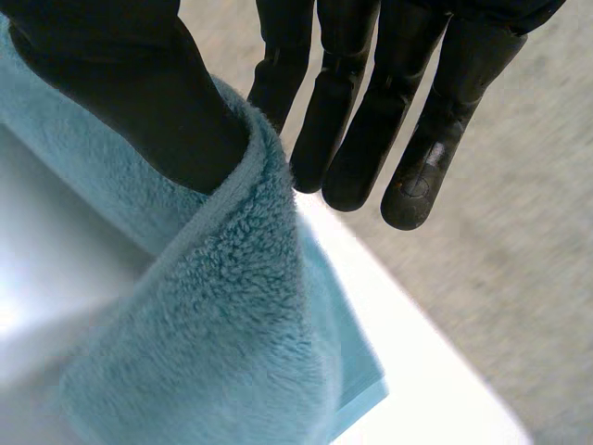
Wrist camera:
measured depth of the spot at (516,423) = 0.597 m
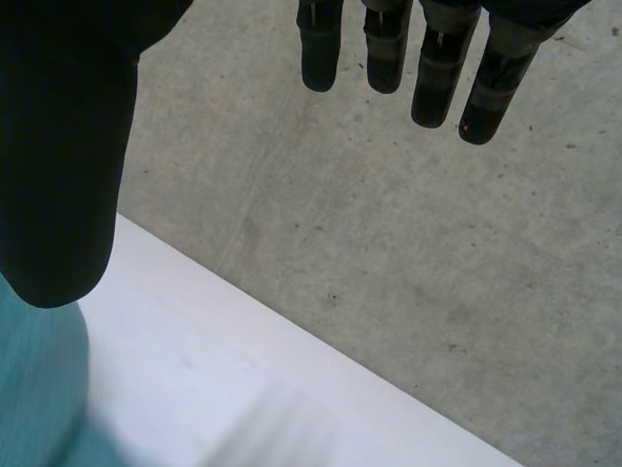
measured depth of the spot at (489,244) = 0.621 m
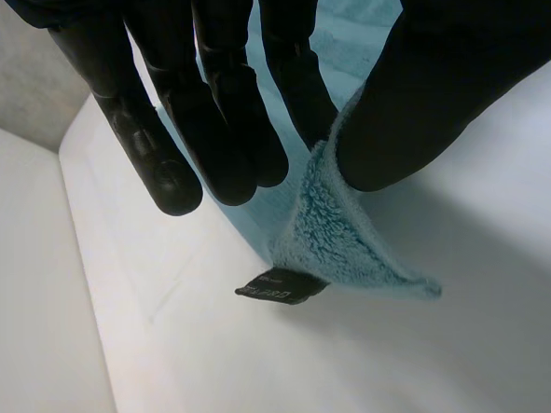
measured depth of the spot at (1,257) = 0.374 m
